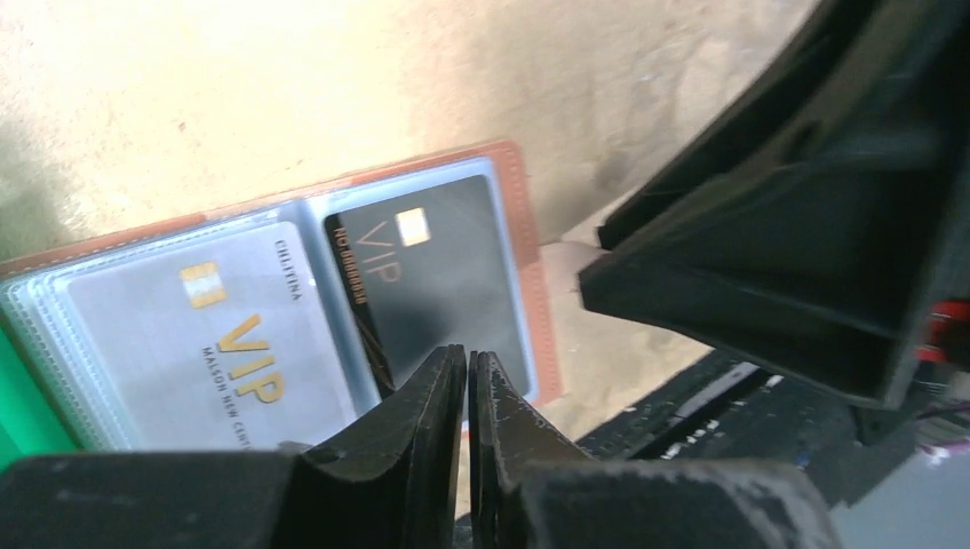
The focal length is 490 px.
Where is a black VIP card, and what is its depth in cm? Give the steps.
Location: (415, 243)
Edge pixels: (357, 322), (509, 282)
Apparent size = sqrt((509 - 357)^2 + (322 - 282)^2) = 157 px
Actual size ≈ 5.5 cm
Depth = focal length * actual size / apparent size = 490 * 5.5 / 157 = 17.2 cm
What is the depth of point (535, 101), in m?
0.172
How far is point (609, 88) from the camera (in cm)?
18.2
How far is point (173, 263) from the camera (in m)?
0.124
